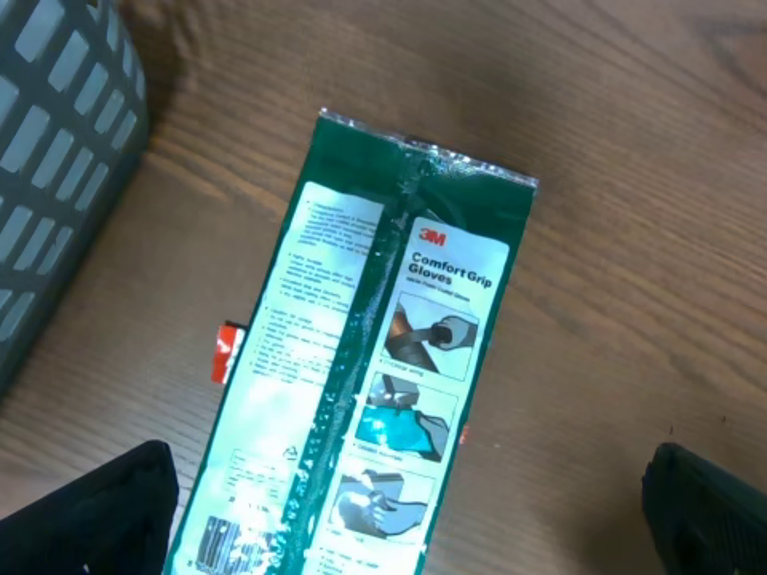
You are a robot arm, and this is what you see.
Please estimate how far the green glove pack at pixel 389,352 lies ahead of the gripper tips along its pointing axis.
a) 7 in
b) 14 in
a
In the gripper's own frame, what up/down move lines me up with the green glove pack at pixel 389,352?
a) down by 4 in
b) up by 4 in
a
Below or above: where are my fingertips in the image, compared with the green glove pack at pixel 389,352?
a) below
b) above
a
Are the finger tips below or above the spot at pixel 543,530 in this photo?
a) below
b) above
b
